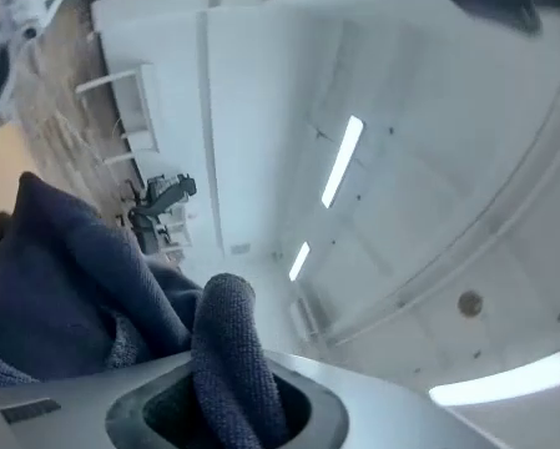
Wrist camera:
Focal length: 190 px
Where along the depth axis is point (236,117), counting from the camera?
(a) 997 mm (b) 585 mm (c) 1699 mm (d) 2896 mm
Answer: d
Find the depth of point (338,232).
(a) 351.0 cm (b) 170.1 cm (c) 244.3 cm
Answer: a
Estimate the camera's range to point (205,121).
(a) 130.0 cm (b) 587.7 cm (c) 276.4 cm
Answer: c
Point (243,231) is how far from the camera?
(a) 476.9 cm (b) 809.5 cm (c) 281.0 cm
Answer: a
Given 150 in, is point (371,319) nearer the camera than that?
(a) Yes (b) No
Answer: a
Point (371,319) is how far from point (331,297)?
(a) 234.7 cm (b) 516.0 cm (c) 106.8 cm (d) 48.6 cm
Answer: c
